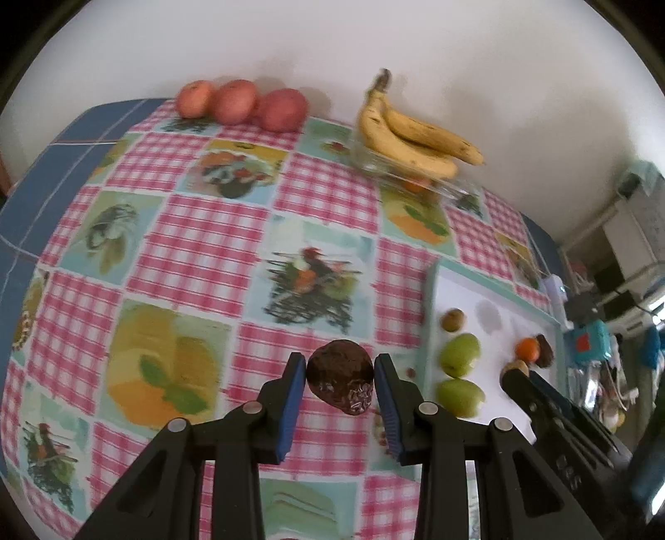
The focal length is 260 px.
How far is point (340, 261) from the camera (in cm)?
26.7
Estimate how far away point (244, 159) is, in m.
0.285
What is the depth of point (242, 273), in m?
0.229
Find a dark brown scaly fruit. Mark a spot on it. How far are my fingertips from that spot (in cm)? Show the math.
Where the fingertips would meet: pixel (336, 359), depth: about 13.1 cm
Dark brown scaly fruit: pixel (339, 376), depth: about 11.4 cm
Ahead = object depth - fingertip depth = 11.4 - 13.1 = -1.7 cm
Right of the fingertips: about 0.2 cm
Down from the fingertips: about 0.4 cm
Distance = sqrt(ahead^2 + right^2 + down^2) = sqrt((-1.7)^2 + 0.2^2 + 0.4^2) = 1.8 cm
